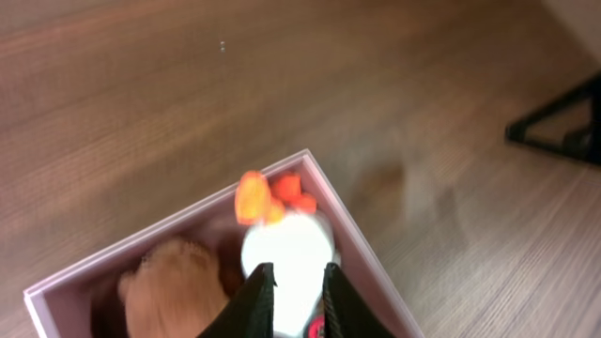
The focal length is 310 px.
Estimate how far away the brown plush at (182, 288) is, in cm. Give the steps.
Actual size: about 6.1 cm
Edge pixels: (124, 302), (219, 280)
Size in the image = sqrt((219 - 124)^2 + (302 - 280)^2) = 98 px
Depth = focal length * actual size / size in the image = 310 * 6.1 / 98 = 19.3 cm
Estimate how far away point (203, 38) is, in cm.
34.7
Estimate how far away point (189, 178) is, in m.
0.29
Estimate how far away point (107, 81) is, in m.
0.30
